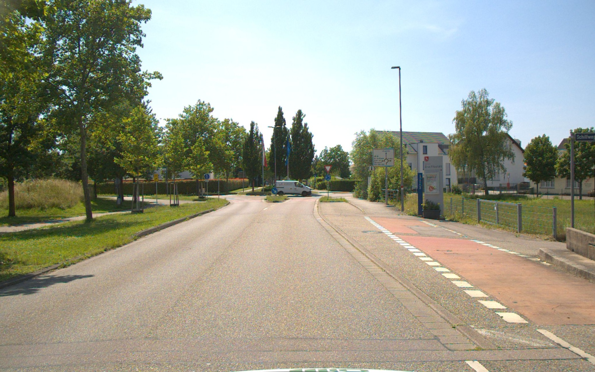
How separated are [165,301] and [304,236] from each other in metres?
8.81

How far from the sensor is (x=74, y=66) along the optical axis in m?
24.4

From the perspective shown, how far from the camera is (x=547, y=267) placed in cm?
942

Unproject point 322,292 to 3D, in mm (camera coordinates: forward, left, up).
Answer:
(7095, -282, -1477)

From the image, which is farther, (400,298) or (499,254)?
(499,254)

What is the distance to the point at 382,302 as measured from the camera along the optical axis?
6.57m

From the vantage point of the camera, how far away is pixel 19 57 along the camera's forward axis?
1310 cm

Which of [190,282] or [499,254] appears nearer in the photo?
[190,282]

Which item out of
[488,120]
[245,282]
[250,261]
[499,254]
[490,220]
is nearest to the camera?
[245,282]

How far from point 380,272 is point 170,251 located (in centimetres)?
563

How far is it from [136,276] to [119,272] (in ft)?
1.94

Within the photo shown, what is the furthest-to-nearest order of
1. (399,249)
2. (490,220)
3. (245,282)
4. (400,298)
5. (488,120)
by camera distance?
(488,120)
(490,220)
(399,249)
(245,282)
(400,298)

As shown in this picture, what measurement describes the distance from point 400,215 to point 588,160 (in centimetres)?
4093

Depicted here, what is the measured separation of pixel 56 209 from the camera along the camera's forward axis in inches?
1600

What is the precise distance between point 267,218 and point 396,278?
15.5m

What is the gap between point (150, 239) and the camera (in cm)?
1541

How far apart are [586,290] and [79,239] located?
1411cm

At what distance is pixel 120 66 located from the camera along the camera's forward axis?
24740 mm

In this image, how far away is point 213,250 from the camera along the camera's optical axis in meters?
11.9

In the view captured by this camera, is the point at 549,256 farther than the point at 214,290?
Yes

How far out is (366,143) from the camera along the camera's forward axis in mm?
50575

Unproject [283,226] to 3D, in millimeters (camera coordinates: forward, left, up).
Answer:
(19157, 737, -1572)

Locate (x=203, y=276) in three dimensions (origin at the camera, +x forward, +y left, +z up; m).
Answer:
(8.39, 1.66, -1.50)
